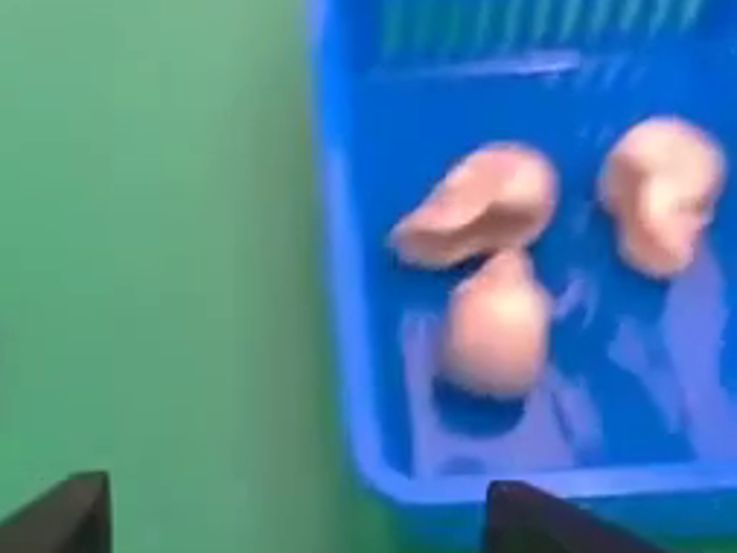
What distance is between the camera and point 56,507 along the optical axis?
0.090 m

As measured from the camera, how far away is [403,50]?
0.246 meters

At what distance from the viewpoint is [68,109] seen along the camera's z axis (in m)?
0.247

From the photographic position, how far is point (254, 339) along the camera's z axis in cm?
20.7

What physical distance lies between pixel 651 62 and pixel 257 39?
0.101m

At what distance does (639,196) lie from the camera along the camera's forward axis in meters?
0.210

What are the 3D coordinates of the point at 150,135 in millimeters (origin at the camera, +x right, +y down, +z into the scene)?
(-57, -36, 242)

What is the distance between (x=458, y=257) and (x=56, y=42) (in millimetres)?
135

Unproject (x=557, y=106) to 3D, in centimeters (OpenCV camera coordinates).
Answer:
(4.4, -4.1, 24.5)

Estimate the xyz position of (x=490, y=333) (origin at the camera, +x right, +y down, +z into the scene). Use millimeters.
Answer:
(22, 11, 187)

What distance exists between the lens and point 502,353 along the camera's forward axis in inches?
7.37

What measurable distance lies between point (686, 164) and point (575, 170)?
27mm

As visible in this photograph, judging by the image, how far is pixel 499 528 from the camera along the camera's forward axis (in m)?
0.104

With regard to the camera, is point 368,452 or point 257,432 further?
point 257,432

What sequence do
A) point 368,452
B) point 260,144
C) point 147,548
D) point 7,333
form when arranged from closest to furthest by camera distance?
point 368,452 < point 147,548 < point 7,333 < point 260,144

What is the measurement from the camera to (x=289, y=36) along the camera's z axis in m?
0.266

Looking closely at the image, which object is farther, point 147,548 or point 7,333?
point 7,333

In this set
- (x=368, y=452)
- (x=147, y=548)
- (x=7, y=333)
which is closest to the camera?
(x=368, y=452)

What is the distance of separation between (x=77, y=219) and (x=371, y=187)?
0.072 m

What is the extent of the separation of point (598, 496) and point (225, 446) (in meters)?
0.086

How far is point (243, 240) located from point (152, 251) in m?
0.022

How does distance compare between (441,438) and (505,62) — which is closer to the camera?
(441,438)

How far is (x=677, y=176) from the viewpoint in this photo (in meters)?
0.212
